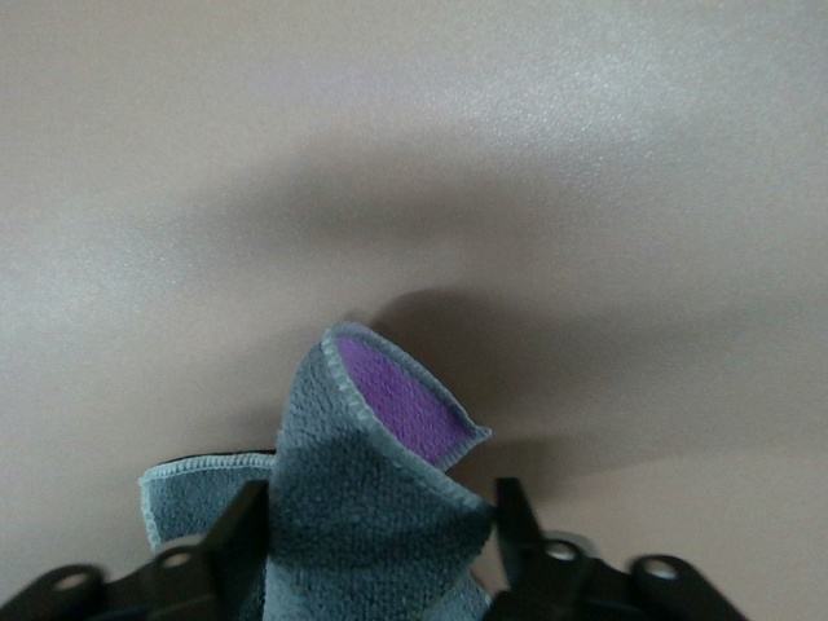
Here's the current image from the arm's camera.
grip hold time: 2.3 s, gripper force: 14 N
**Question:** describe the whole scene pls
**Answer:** A blue-grey cloth with a purple underside sits between two black gripper fingers at the bottom of the frame. One edge of it curls over so the purple shows. The rest of the view is a plain beige surface with soft shadows and some glare.

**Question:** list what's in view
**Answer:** cloth, black gripper fingers, plain beige surface

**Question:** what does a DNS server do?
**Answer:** It translates domain names into IP addresses so computers can find each other.

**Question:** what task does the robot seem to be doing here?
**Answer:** It looks like it's grasping or handling a cloth, maybe to fold or move it.

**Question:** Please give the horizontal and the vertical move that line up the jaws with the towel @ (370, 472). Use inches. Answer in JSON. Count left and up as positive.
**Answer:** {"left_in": 0.0, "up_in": 0.9}

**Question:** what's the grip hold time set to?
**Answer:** 2.3 s

